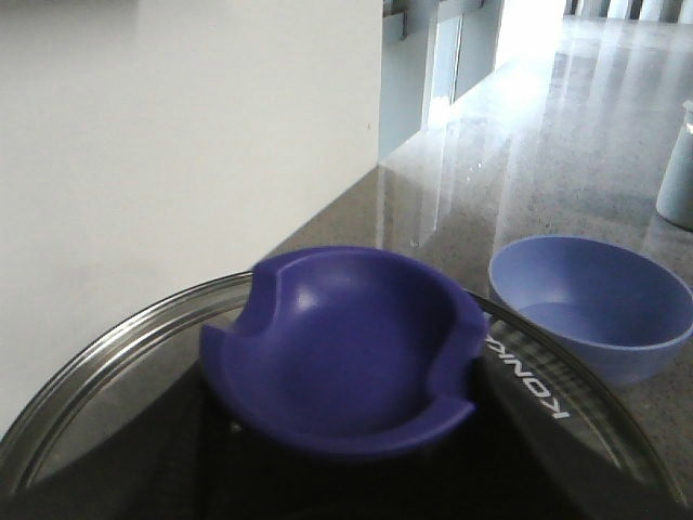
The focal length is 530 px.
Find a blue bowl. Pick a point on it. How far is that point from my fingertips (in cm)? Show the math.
Where the fingertips would meet: pixel (345, 390), depth ~ 11.6 cm
Blue bowl: pixel (344, 356), depth ~ 12.1 cm
Forward = object depth - fingertip depth = 12.1 - 11.6 = 0.5 cm
Right of the fingertips ~ 0.0 cm
Down from the fingertips ~ -0.6 cm
Total distance = sqrt(forward**2 + right**2 + down**2) = sqrt(0.5**2 + 0.0**2 + (-0.6)**2) = 0.8 cm
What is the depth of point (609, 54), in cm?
142.2
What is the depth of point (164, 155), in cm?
40.4
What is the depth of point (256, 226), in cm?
53.4
